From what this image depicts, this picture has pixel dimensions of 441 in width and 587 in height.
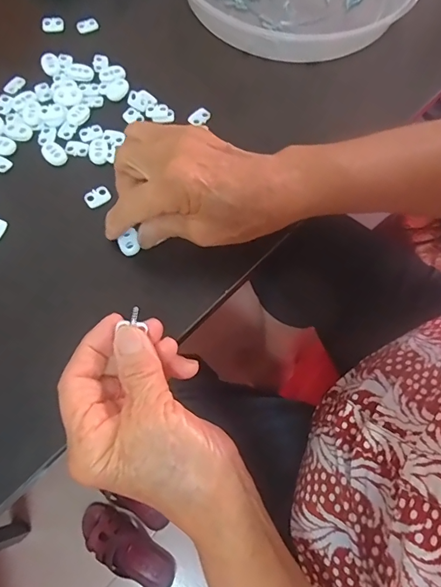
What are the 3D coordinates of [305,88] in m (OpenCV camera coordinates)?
(0.080, -0.192, 0.397)

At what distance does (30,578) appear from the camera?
2.947 ft

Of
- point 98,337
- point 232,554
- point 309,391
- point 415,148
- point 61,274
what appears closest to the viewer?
point 232,554

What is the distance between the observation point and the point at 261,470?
39.0 cm

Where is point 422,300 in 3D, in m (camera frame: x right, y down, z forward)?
(0.245, 0.008, 0.515)

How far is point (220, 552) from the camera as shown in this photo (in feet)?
0.689

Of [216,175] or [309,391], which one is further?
[309,391]

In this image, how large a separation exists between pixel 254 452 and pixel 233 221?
9.56 inches

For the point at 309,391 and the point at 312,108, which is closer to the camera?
the point at 312,108

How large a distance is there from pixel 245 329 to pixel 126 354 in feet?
2.669

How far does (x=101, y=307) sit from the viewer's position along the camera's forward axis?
0.338 m

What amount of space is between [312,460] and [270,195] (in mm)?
236

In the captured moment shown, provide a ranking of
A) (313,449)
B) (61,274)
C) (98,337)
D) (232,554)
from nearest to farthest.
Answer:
(232,554), (98,337), (61,274), (313,449)

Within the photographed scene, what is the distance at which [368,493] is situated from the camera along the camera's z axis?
12.06 inches

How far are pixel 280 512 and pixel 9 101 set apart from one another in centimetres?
42.1

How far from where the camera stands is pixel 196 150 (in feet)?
0.831

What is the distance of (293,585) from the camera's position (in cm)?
23.6

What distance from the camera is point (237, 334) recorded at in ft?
3.471

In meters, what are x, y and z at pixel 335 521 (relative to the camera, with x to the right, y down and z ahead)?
(0.089, 0.176, 0.327)

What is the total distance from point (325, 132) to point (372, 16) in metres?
0.123

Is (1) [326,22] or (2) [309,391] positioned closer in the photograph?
(1) [326,22]

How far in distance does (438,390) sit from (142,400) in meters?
0.220

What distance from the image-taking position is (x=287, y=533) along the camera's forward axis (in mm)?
362
